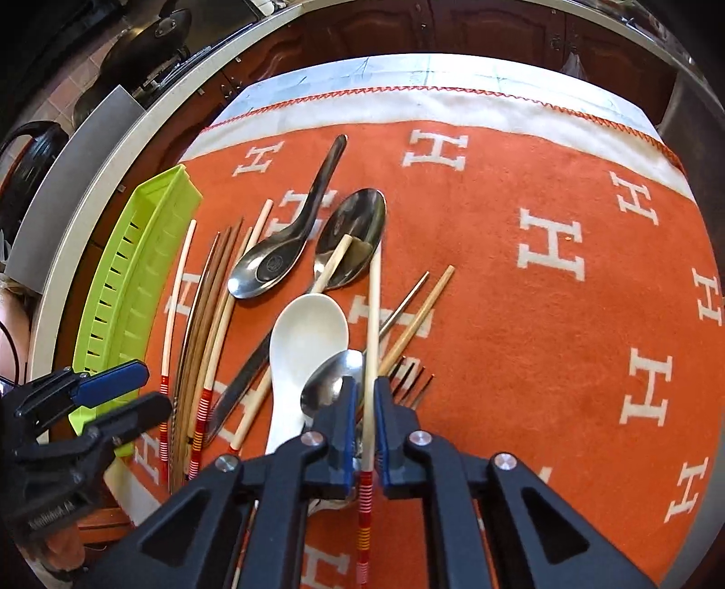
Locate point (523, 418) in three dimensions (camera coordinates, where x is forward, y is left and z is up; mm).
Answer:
(116, -81, -54)

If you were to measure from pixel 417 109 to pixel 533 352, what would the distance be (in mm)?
223

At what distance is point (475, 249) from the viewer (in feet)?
0.490

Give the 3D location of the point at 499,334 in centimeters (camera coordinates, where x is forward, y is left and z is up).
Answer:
(13.2, -7.1, -1.1)

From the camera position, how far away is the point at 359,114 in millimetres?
218

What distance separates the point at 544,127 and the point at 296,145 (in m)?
0.232

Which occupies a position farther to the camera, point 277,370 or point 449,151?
point 449,151

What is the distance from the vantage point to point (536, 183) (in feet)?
0.496

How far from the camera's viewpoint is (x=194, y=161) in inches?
11.24

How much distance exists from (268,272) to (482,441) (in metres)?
0.161

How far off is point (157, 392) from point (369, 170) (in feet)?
0.663

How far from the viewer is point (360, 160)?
0.194m

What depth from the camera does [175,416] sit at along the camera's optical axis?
166mm

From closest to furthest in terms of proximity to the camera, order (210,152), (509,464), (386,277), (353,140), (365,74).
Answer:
(509,464) → (386,277) → (353,140) → (365,74) → (210,152)

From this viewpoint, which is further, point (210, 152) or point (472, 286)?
point (210, 152)

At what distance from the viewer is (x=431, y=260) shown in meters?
0.155

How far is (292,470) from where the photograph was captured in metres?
0.064

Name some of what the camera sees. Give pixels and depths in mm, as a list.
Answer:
- orange cloth (520,317): 132 mm
